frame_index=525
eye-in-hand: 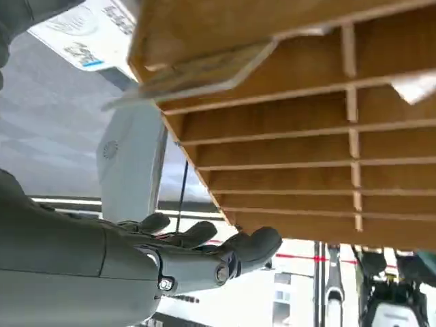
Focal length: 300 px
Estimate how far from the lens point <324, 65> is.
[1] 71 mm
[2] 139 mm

[2] 139 mm

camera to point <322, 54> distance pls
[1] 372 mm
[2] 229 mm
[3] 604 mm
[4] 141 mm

[4] 141 mm

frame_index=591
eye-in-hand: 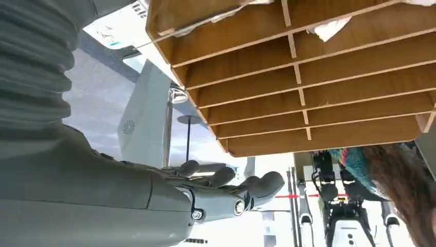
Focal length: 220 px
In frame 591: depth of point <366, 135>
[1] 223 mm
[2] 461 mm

[1] 223 mm

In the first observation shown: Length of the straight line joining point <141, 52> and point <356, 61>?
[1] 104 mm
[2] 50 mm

[1] 104 mm

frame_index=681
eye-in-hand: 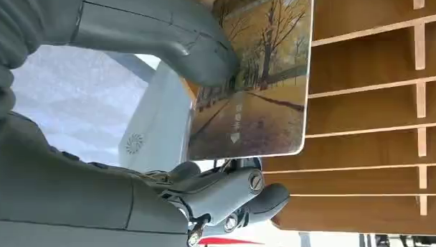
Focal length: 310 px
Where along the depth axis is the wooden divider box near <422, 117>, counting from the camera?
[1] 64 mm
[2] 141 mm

[2] 141 mm

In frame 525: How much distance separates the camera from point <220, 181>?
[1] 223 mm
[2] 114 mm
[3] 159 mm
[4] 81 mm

[1] 223 mm

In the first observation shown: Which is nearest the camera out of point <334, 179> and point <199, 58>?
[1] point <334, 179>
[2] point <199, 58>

[2] point <199, 58>

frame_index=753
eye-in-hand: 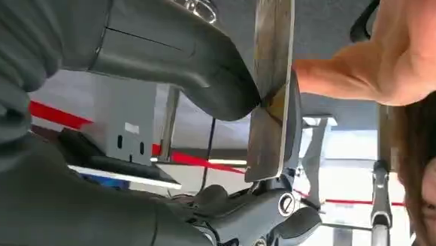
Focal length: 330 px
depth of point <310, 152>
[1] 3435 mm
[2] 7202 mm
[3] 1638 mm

[1] 3435 mm

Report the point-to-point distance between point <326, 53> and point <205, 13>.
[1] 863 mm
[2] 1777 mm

[1] 863 mm

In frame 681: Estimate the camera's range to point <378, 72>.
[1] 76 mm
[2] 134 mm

[2] 134 mm

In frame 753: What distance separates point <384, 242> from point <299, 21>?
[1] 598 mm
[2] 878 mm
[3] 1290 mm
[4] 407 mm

[3] 1290 mm

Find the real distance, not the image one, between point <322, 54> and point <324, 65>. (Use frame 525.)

6 mm.

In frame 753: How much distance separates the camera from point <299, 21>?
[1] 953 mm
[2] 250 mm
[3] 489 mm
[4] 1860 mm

[4] 1860 mm

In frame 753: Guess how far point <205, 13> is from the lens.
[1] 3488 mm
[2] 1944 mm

[2] 1944 mm

